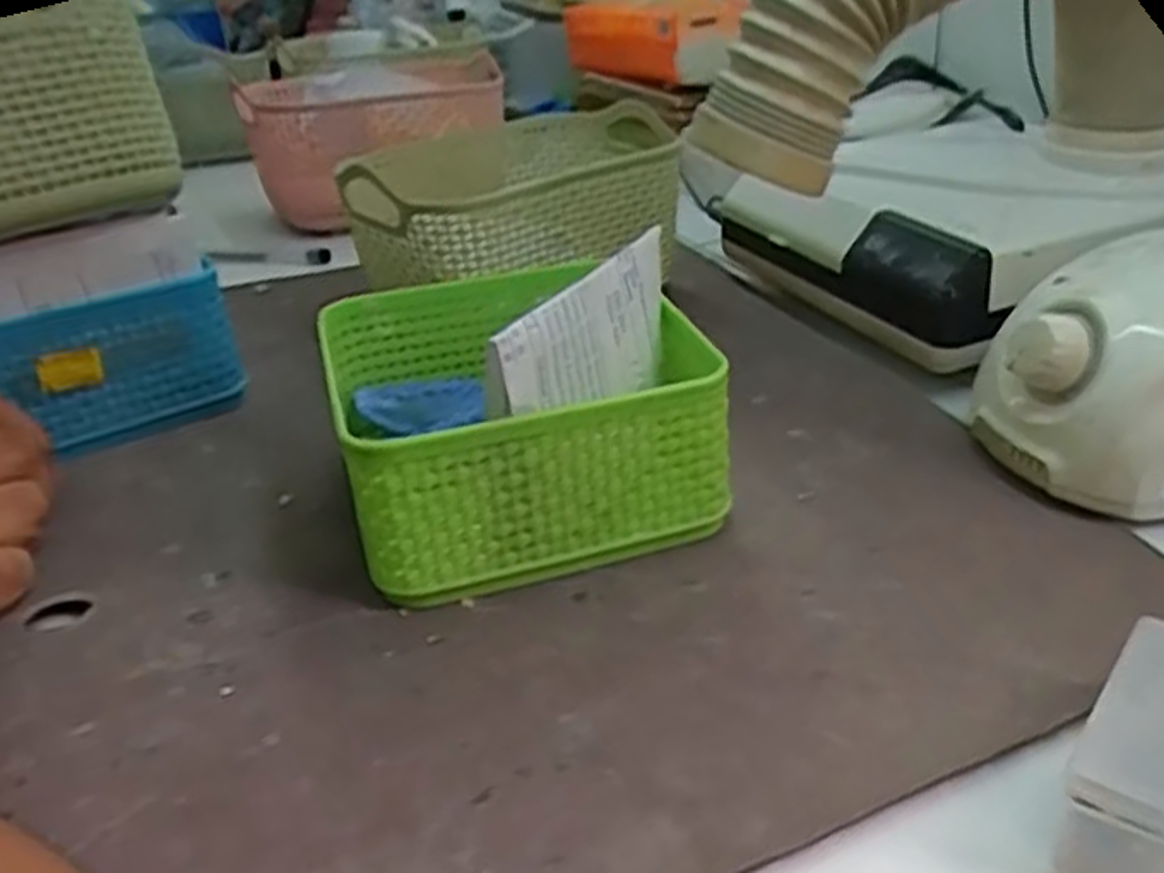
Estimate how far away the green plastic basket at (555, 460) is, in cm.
39.9
